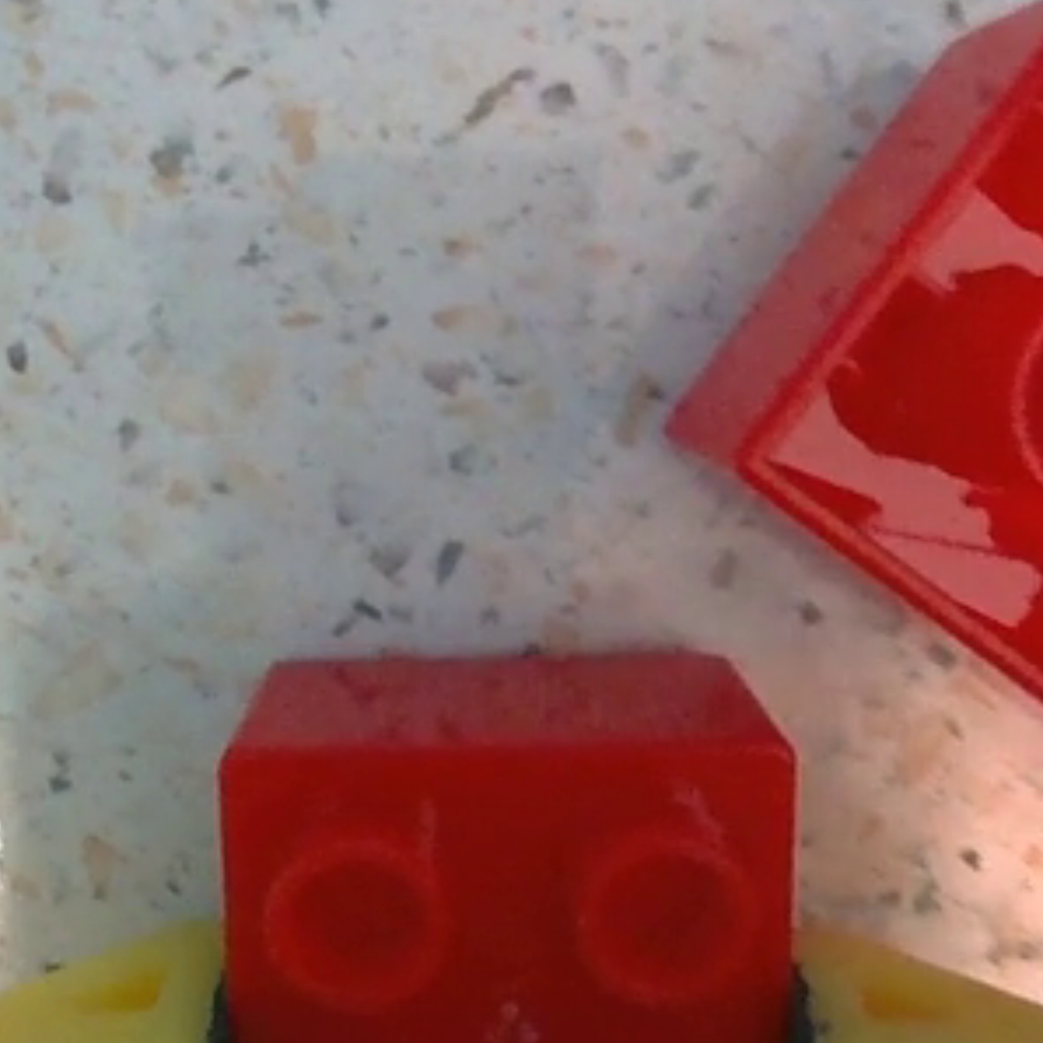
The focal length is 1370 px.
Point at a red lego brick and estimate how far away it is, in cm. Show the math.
Pixel: (505, 873)
Endpoints: (230, 1002), (790, 987)
Size in the image = sqrt((790 - 230)^2 + (1002 - 987)^2) = 560 px
Real size: about 3.1 cm
Depth = focal length * real size / size in the image = 1370 * 3.1 / 560 = 7.6 cm
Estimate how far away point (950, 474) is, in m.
0.074
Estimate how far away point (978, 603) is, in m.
0.075
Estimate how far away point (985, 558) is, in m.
0.074
